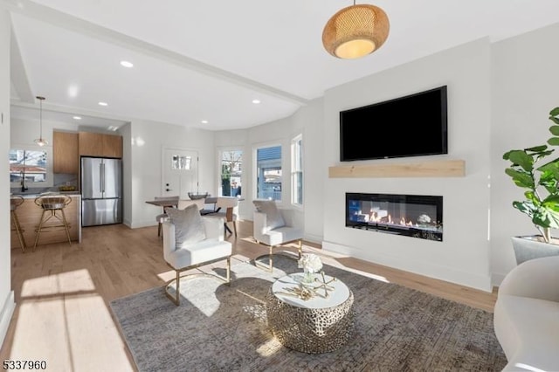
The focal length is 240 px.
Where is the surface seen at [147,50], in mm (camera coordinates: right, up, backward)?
(-1504, 1544, -2770)

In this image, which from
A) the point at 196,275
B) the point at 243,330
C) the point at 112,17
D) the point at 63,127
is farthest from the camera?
the point at 63,127

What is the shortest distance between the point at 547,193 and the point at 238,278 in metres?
3.52

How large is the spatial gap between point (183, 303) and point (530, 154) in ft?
11.9

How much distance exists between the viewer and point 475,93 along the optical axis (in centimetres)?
270

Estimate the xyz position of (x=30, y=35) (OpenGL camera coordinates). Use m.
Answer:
(-2.59, 1.56, -2.53)

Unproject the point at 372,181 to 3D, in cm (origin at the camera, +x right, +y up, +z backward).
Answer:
(136, 7, -356)

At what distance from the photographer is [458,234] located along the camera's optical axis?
2.83m

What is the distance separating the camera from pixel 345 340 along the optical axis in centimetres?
174

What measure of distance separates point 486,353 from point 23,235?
6293 mm

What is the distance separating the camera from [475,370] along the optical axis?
5.04ft

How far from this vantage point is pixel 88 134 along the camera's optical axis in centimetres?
610

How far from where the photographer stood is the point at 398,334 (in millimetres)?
1900

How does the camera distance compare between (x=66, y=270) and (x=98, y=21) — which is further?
(x=66, y=270)

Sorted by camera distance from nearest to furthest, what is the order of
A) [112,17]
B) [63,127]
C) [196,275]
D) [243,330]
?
1. [243,330]
2. [112,17]
3. [196,275]
4. [63,127]

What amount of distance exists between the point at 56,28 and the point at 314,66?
284 cm

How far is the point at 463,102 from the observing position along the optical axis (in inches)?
109

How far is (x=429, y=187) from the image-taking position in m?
3.04

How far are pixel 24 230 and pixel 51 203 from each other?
67 cm

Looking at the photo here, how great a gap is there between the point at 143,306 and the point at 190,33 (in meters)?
2.79

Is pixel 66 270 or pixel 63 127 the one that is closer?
pixel 66 270

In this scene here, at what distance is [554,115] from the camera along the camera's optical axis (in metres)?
2.01
